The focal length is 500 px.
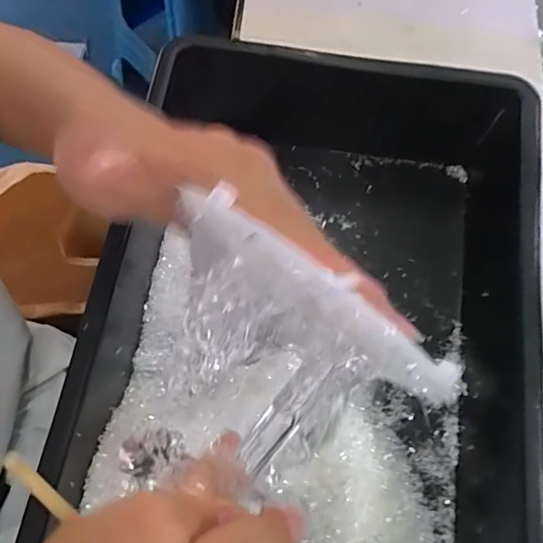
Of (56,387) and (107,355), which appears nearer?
(107,355)

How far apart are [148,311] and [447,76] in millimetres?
278

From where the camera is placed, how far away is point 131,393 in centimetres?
35.2

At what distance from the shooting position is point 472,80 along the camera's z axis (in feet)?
1.291

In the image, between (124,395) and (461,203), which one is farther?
(461,203)

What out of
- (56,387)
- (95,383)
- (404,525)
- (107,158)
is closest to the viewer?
(107,158)

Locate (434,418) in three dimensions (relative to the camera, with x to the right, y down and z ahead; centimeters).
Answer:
(11.8, 11.0, 36.7)

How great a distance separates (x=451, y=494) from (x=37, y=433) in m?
0.335

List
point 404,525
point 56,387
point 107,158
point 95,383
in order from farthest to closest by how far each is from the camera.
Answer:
point 56,387 > point 95,383 > point 404,525 > point 107,158

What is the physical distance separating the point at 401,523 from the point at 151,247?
10.58 inches

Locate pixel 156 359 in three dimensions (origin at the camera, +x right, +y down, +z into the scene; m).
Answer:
(-0.087, 0.068, 0.369)

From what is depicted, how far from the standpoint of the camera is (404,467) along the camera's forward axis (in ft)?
1.144

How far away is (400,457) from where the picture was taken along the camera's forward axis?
35.2 cm

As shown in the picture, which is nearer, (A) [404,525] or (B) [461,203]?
(A) [404,525]

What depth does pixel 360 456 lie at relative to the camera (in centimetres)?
32.8

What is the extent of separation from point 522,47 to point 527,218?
30.8 cm

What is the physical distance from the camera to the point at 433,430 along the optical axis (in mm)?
363

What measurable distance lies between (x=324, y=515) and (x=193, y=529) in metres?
0.207

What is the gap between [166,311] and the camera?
1.245ft

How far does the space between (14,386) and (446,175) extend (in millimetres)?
396

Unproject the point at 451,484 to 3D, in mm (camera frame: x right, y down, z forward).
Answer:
(126, 151, 347)

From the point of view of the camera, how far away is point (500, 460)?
0.344 meters

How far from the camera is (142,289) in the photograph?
1.250 feet
